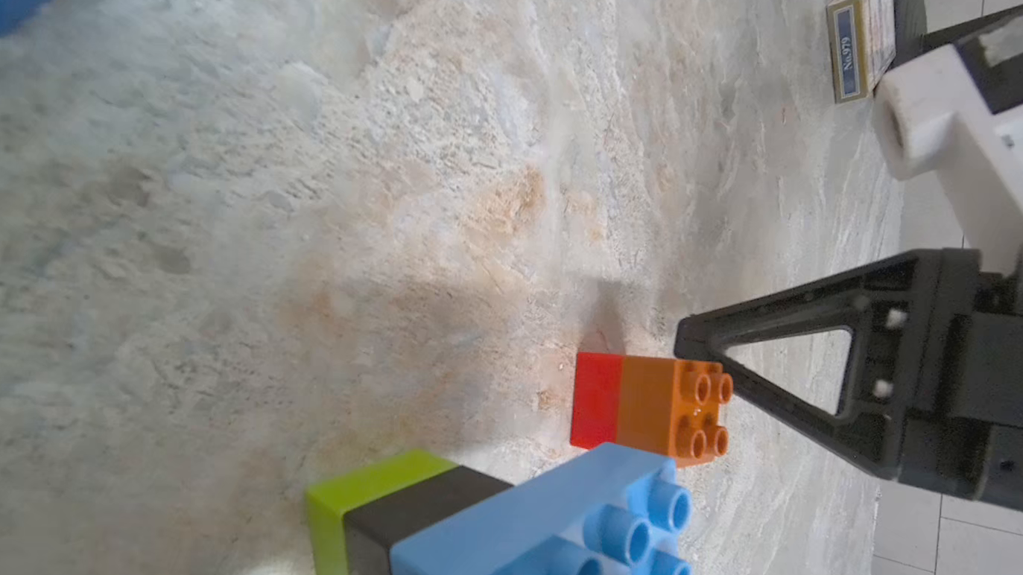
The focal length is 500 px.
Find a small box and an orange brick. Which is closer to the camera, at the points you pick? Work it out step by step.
Small box: pixel (860, 15), depth ≈ 31.1 cm
Orange brick: pixel (676, 393), depth ≈ 14.6 cm
Compare the depths: 14.6 < 31.1
Answer: orange brick
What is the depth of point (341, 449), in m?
0.112
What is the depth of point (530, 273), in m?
0.150
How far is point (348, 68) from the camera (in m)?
0.108
